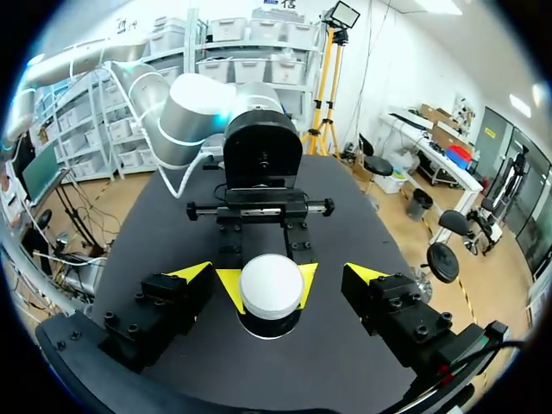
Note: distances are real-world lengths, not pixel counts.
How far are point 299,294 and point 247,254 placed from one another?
25.4cm

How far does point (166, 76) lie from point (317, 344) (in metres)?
2.00

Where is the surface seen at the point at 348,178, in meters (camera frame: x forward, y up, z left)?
(0.572, 0.084, -0.226)

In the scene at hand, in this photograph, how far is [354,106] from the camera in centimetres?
201.5

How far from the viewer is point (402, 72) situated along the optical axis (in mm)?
1643

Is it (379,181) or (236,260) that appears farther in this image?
(379,181)

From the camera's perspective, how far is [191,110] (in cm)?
21.7

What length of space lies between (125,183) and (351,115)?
3001mm

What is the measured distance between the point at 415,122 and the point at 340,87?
100.4 cm

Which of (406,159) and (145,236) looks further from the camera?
(406,159)

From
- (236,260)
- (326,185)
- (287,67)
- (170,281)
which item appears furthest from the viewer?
(287,67)

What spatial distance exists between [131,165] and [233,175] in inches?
86.87

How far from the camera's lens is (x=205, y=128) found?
10.18 inches

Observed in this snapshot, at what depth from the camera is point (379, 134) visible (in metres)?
2.22

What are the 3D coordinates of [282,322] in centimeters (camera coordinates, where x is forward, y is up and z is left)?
(12.7, -9.7, -0.2)

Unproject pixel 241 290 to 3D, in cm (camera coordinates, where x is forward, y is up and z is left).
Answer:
(9.8, -5.1, 2.3)

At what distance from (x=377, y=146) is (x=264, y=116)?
277.2 centimetres

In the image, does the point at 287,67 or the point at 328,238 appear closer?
the point at 328,238

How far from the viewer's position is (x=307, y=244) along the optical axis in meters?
0.15

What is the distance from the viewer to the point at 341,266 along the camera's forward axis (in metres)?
0.32

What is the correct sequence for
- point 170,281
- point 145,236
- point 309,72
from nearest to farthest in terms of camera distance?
point 170,281, point 145,236, point 309,72

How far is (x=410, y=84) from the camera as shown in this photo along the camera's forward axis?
1.76 meters

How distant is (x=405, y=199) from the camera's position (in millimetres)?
1897
